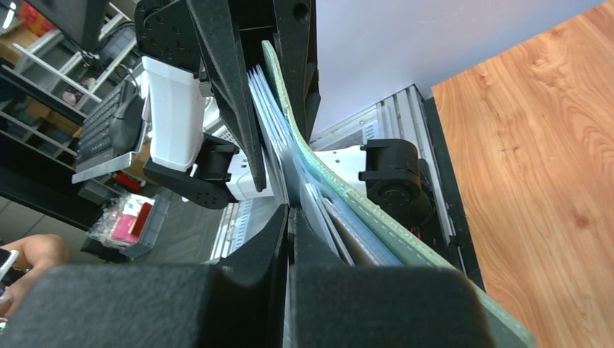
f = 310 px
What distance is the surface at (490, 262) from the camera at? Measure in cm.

38.1

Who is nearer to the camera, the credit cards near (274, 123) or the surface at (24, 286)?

credit cards near (274, 123)

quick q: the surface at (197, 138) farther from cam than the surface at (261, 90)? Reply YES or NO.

YES.

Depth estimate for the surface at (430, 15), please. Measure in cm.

54.9

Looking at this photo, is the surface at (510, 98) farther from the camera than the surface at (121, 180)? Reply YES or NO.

NO.

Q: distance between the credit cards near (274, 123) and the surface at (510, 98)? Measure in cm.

49.6

